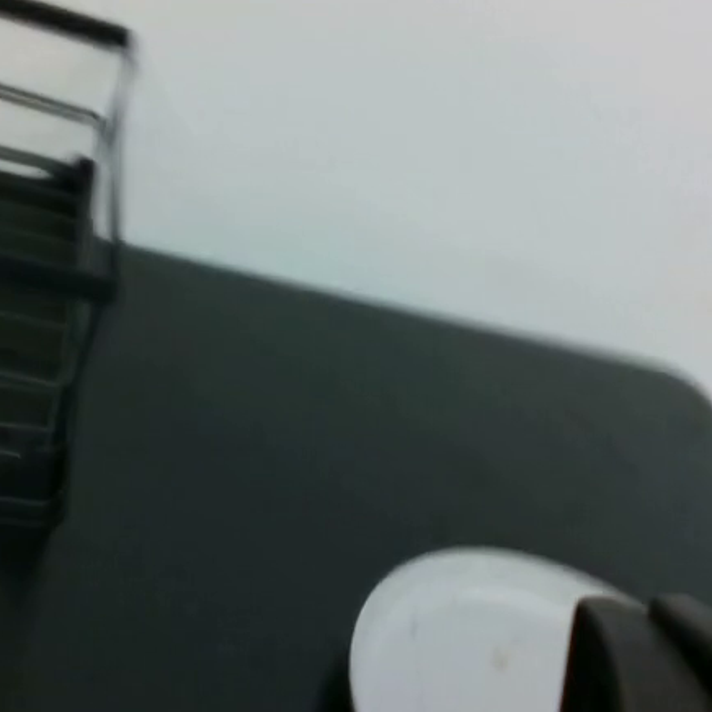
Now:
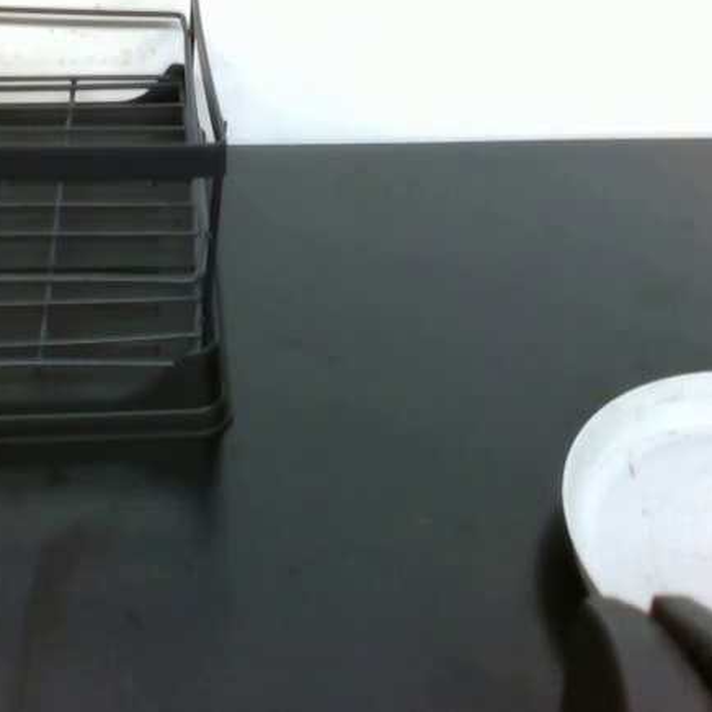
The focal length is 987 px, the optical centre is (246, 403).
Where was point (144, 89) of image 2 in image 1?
[47, 171]
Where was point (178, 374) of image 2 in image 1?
[22, 466]
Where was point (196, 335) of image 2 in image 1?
[48, 431]
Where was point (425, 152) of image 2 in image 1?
[294, 291]
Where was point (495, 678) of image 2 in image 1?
out of view
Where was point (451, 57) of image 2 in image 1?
[333, 211]
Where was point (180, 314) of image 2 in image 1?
[36, 403]
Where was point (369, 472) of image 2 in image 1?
[183, 591]
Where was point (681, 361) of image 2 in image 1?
[475, 534]
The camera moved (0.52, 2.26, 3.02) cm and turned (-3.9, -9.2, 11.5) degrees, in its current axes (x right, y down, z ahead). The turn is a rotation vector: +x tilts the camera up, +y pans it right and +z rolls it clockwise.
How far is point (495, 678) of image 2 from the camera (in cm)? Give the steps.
Match in image 1: out of view, so can't triangulate
Estimated depth ≈ 36.1 cm
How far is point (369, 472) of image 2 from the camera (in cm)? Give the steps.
Match in image 1: (183, 591)
Lens distortion: small
With the camera's turn undone = (183, 591) rotated by (3.9, 9.2, -11.5) degrees = (373, 516)
Disparity in y = 516 − 472 = 44 px
Pixels from centre = 516 − 403 = 113 px
Depth = (focal length × move down − pixels from centre × move ahead) ÷ disparity = (987 × 2.26 − 113 × 3.02) ÷ 44 = (2230.62 − 341.26) ÷ 44 = 1889.36 ÷ 44 = 42.9 cm
